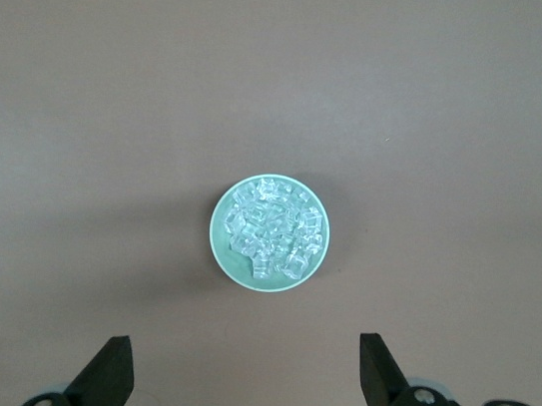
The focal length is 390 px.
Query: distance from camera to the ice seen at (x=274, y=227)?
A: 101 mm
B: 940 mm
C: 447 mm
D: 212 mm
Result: C
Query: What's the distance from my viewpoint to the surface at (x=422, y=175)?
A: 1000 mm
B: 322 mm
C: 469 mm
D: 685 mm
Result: C
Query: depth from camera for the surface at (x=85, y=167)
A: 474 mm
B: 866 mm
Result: A
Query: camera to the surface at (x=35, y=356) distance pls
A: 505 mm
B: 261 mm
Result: A
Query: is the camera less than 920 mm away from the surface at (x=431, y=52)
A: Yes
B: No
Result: A
